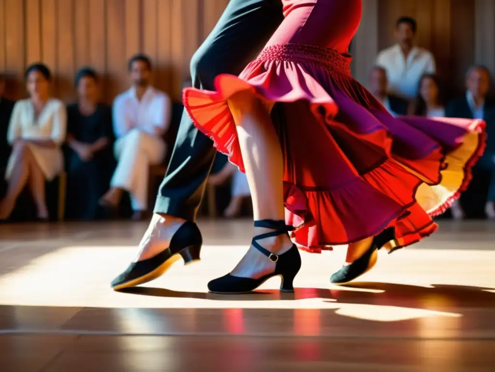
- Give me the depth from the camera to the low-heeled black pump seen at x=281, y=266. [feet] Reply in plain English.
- Around 10 ft.
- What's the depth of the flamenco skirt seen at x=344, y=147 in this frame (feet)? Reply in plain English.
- I'd estimate 10 ft.
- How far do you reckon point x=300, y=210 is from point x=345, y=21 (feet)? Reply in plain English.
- approx 2 ft
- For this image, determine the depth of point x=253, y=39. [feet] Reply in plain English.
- I'd say 10 ft.
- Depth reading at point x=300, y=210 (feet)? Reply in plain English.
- Its depth is about 10 ft.
